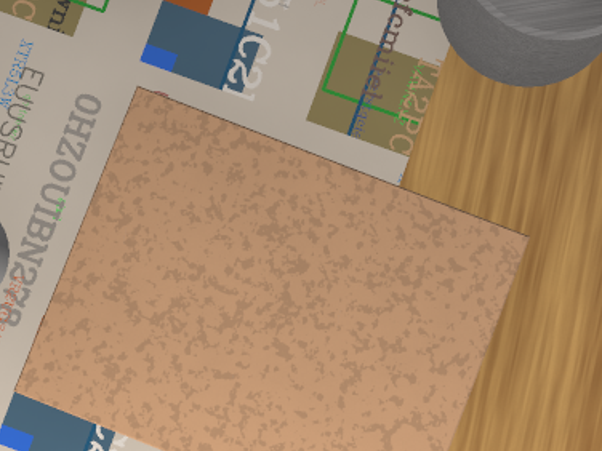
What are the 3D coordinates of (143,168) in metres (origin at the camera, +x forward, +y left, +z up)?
(0.458, 0.070, 0.025)

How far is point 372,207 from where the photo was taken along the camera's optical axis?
1.479 ft

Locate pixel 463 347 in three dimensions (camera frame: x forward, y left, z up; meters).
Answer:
(0.443, -0.071, -0.054)

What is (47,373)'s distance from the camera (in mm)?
452

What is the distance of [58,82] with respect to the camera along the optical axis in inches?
19.25

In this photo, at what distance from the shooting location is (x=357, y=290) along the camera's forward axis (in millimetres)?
448

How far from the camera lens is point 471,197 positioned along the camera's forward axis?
0.47 m

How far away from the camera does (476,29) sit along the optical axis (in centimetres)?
42.8

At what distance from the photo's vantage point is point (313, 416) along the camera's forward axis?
44.4cm

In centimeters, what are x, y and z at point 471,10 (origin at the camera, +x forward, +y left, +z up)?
(41.4, -6.9, 8.7)

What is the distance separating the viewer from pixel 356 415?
44.3cm

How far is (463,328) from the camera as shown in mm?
444
